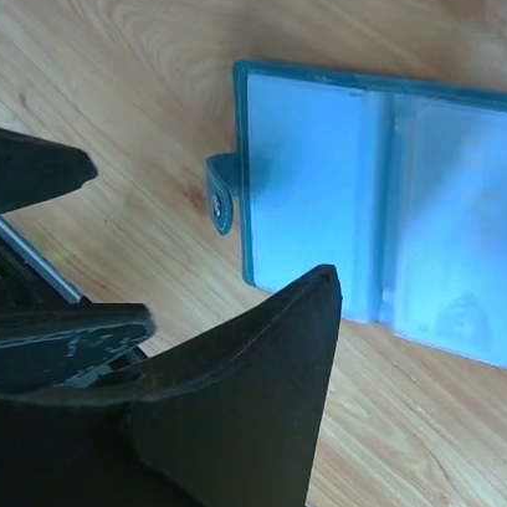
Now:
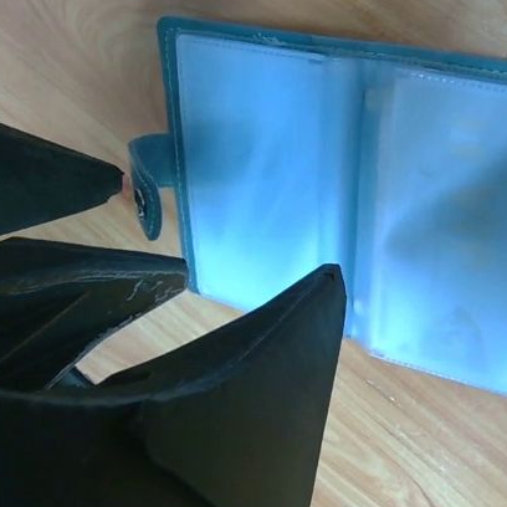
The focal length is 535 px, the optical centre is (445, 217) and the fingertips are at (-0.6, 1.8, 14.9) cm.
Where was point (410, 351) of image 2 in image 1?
[428, 331]
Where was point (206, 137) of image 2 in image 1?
[267, 155]
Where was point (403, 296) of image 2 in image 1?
[422, 284]
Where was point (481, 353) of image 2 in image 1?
[486, 332]
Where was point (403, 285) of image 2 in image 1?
[422, 275]
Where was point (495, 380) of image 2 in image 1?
[497, 356]
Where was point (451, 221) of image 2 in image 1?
[461, 222]
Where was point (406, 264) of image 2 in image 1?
[425, 258]
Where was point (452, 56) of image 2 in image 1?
[462, 89]
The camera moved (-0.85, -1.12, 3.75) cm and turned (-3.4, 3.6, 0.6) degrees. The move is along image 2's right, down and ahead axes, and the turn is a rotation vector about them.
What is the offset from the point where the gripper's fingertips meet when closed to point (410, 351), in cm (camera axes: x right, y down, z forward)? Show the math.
In image 1: (428, 331)
Lens distortion: small
With the camera's turn undone = (428, 331) rotated by (3.4, -3.6, -0.6) degrees = (396, 299)
Parallax in y = 299 − 351 = -52 px
Pixels from centre = 299 − 217 = 82 px
Depth = (focal length × move down − pixels from centre × move ahead) / parallax = (535 × (-1.12) − 82 × 3.75) / (-52) = (-599.2 − 307.5) / (-52) = -906.7 / (-52) = 17.4 cm
Right of the camera = (x − centre x) × depth / focal length = (410 − 445) × 17.4 / 535 = -1.1 cm
Down from the camera = (y − centre y) × depth / focal length = (351 − 217) × 17.4 / 535 = 4.4 cm
Offset = (right, down, depth) − fingertips = (-1.1, 4.4, 17.4) − (-0.6, 1.8, 14.9) = (-0.5, 2.6, 2.5) cm
Would the fingertips close on that exact spot? no
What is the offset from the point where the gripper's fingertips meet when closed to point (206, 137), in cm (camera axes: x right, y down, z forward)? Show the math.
In image 1: (267, 155)
Lens distortion: small
With the camera's turn undone = (267, 155) rotated by (3.4, -3.6, -0.6) degrees = (226, 123)
Parallax in x = 226 − 206 = 20 px
Pixels from centre = 226 − 445 = -219 px
Depth = (focal length × move right − pixels from centre × move ahead) / parallax = (535 × (-0.85) − (-219) × 3.75) / 20 = (-454.75 − (-821.25)) / 20 = 366.5 / 20 = 18.3 cm
Right of the camera = (x − centre x) × depth / focal length = (206 − 445) × 18.3 / 535 = -8.2 cm
Down from the camera = (y − centre y) × depth / focal length = (137 − 217) × 18.3 / 535 = -2.7 cm
Offset = (right, down, depth) − fingertips = (-8.2, -2.7, 18.3) − (-0.6, 1.8, 14.9) = (-7.6, -4.5, 3.4) cm
Would the fingertips close on that exact spot? no
